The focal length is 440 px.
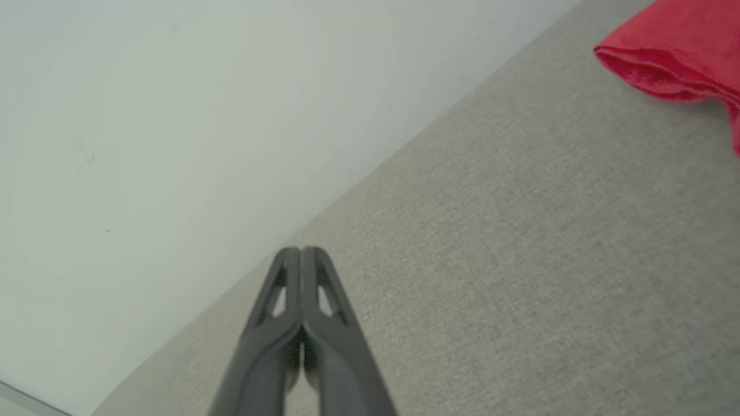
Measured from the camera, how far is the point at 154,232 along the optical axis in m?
0.711

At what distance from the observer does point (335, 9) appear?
570mm

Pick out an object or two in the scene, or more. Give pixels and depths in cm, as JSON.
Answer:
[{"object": "pale wall", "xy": [86, 79], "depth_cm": 57.8}]

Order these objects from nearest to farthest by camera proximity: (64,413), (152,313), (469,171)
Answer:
(469,171) < (152,313) < (64,413)

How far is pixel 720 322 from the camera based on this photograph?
6.78 inches

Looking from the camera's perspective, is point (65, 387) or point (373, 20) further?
point (65, 387)

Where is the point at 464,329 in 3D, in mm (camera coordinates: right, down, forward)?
(50, 65, 240)

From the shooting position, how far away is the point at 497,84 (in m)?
0.404

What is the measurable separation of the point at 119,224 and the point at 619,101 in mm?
719

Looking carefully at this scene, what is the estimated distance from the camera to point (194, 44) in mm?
572

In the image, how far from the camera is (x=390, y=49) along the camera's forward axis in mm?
601

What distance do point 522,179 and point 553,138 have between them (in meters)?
0.035

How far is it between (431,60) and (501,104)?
268 mm

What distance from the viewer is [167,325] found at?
82.2cm

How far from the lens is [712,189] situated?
0.679 ft

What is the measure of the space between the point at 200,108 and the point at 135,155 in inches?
5.41

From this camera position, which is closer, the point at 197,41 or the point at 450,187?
the point at 450,187

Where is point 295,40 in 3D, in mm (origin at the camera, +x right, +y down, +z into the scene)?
(-100, -224, 583)
